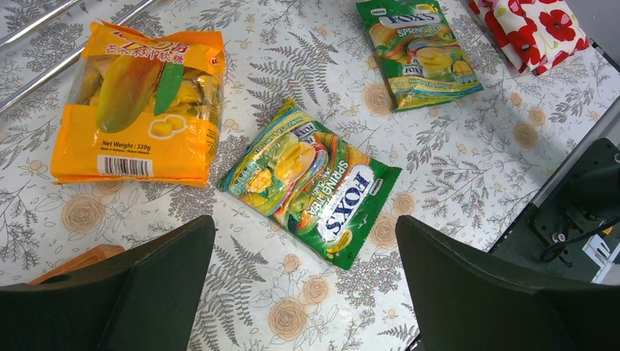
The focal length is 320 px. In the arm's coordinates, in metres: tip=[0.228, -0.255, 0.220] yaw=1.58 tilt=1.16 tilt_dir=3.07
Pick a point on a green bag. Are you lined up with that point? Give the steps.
Green bag: at (422, 58)
Spot straight below the gripper: (274, 246)
Offset right in the image: about 0.179 m
Offset up in the image: about 0.238 m
Image right, in the arm's axes = (cos(yaw), sin(yaw)) = (cos(1.58), sin(1.58)) = (-0.009, 1.000)
Image up, in the arm's axes = (-sin(yaw), cos(yaw)) = (-1.000, -0.009)
Move = offset right * image right + offset up * image up = 0.179 * (-0.009, 1.000) + 0.238 * (-1.000, -0.009) = (-0.240, 0.177) m
Target = tip + move = (0.228, -0.255) + (-0.240, 0.177) = (-0.012, -0.078) m
Length of the move = sqrt((-0.240)^2 + 0.177^2) = 0.298 m
Lined up (within 0.02 m)? 0.298 >= 0.02, so no
